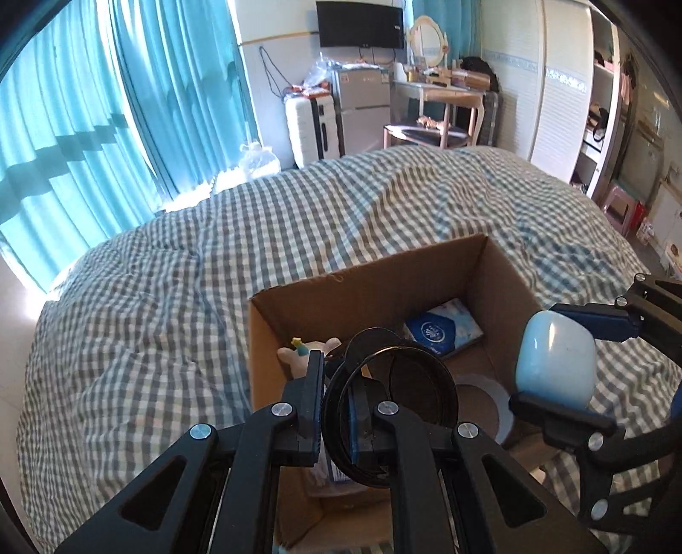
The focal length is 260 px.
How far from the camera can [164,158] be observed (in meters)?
1.60

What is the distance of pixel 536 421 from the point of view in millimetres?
80

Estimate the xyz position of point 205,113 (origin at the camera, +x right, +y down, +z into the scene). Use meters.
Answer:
(-0.969, -1.378, 1.511)

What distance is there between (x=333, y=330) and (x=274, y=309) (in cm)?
6.7

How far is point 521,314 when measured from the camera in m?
0.18

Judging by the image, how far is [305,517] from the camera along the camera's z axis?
136 millimetres

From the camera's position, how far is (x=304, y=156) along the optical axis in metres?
1.66

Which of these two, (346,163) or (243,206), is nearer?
(243,206)

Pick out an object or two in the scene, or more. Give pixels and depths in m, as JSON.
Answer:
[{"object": "open cardboard box", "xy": [383, 294], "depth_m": 0.230}, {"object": "checked bedcover", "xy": [170, 272], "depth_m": 0.360}, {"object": "blue tissue pack", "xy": [443, 328], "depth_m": 0.246}]

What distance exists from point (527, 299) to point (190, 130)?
7.418ft

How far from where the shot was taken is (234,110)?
5.256ft

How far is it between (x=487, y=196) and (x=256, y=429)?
54.0cm

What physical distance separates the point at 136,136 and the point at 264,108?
1.03 meters

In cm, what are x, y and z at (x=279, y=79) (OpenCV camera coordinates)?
(-38.5, -160.0, 146.9)

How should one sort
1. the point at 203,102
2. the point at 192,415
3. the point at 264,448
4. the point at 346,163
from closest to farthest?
the point at 264,448 → the point at 192,415 → the point at 346,163 → the point at 203,102

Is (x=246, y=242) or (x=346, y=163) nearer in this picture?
(x=246, y=242)

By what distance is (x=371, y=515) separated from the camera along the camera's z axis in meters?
0.16

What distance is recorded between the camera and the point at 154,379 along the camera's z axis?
22.9 cm
